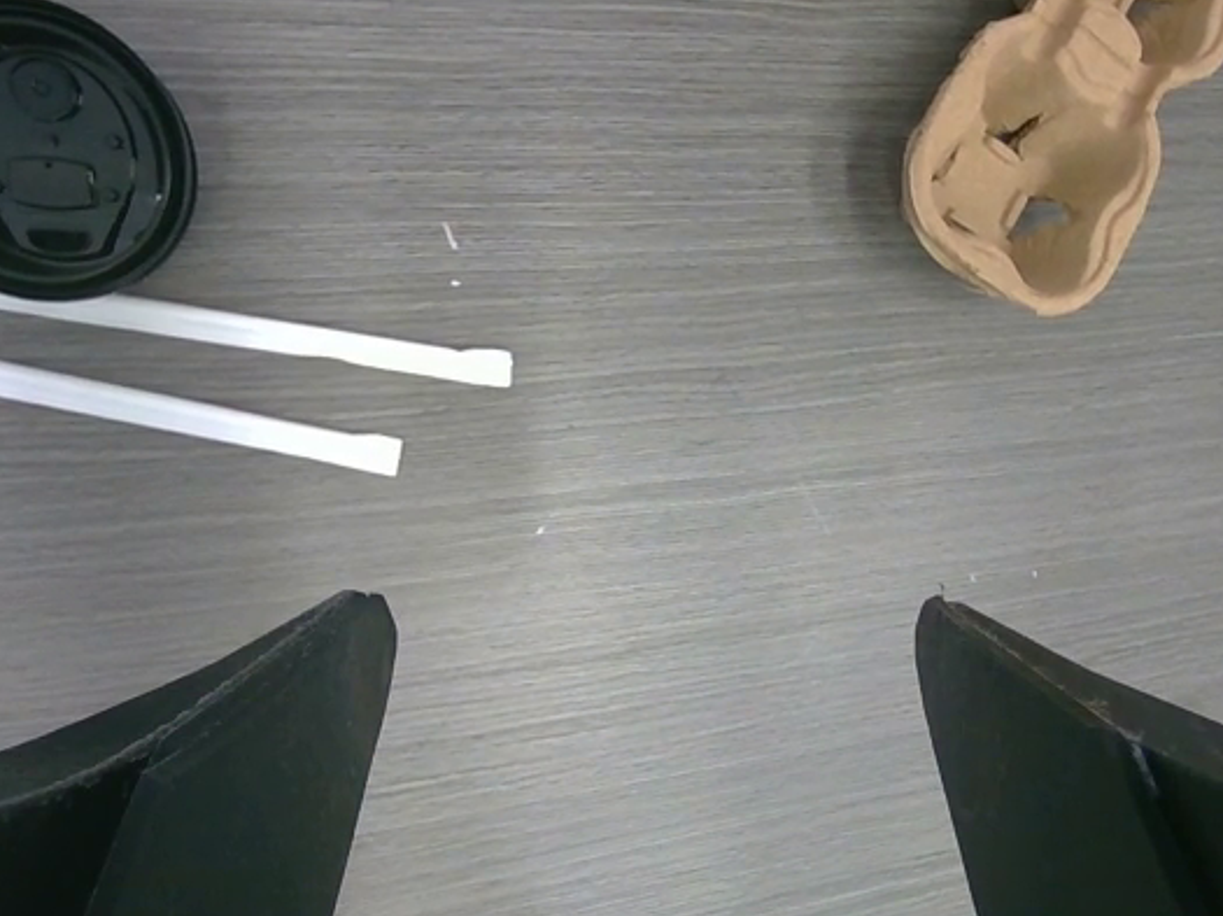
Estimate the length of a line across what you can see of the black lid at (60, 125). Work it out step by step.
Physical size ≈ 9.1 cm
Endpoints: (60, 5), (60, 299)
Size in the image = 299 - 5 = 294 px
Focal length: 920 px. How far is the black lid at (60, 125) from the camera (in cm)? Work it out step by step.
Distance = focal length * physical size / size in the image = 920 * 9.1 / 294 = 28.5 cm
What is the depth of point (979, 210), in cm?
40.2
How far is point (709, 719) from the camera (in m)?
0.400
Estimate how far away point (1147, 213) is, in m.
0.434
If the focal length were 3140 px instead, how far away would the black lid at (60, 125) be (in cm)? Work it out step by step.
Distance = focal length * physical size / size in the image = 3140 * 9.1 / 294 = 97.2 cm
